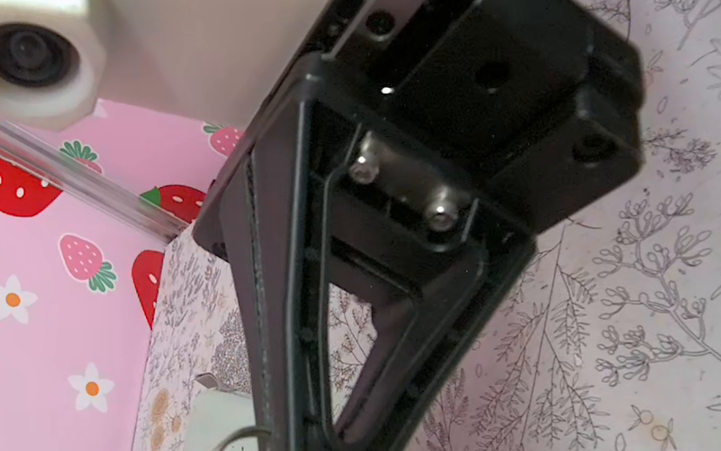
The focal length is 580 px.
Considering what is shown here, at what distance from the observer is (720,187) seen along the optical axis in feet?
1.13

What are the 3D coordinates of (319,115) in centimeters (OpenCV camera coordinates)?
(-1.0, -2.1, 12.6)

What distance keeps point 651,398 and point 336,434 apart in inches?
10.04

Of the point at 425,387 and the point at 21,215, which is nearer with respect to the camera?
the point at 425,387

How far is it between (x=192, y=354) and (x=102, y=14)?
22.79 inches

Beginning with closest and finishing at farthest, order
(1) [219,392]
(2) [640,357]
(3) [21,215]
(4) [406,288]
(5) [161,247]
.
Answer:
1. (4) [406,288]
2. (2) [640,357]
3. (1) [219,392]
4. (3) [21,215]
5. (5) [161,247]

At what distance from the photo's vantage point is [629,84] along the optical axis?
0.14 m

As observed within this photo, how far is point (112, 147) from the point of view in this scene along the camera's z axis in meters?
0.79

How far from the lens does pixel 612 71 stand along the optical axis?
13.5 centimetres

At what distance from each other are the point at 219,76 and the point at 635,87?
9.2 cm

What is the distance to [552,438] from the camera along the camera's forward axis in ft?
1.10

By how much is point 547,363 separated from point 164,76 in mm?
285

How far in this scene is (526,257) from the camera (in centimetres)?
14.4

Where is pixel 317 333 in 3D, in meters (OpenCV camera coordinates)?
(-0.009, 0.020, 0.113)

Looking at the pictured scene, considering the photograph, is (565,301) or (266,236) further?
(565,301)

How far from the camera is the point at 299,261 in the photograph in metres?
0.12

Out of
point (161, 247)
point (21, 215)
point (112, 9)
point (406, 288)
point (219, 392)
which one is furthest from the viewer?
point (161, 247)

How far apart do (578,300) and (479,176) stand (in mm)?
246

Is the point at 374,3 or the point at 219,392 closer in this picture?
the point at 374,3

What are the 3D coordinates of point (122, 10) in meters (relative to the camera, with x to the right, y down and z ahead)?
(-0.053, -0.044, 0.124)

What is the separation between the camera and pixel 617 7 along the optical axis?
0.45 meters

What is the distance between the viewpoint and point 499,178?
0.14 metres

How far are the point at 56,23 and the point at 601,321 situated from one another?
1.042 feet
